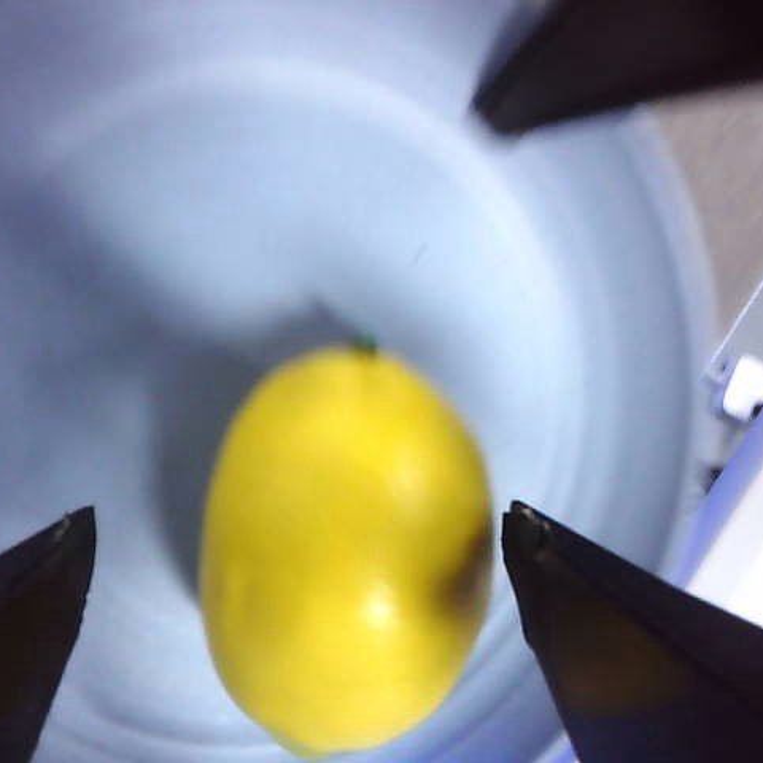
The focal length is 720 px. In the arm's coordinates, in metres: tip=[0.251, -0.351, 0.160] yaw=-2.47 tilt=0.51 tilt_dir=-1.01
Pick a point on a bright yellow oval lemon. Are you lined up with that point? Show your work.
Bright yellow oval lemon: at (345, 547)
Going straight down, the gripper lands at: (298, 525)
Offset right in the picture ~ 0.010 m
Offset up in the picture ~ -0.004 m
Picture right, in the arm's axes = (cos(yaw), sin(yaw)) = (cos(-2.47), sin(-2.47)) = (-0.783, -0.622)
Picture up, in the arm's axes = (-sin(yaw), cos(yaw)) = (0.622, -0.783)
Move = offset right * picture right + offset up * picture up = 0.010 * (-0.783, -0.622) + (-0.004) * (0.622, -0.783) = (-0.010, -0.003) m
New position = tip + move = (0.251, -0.351) + (-0.010, -0.003) = (0.241, -0.354) m
Length of the move = sqrt((-0.010)**2 + (-0.003)**2) = 0.010 m
Lined up (within 0.02 m)? 0.010 < 0.02, so yes
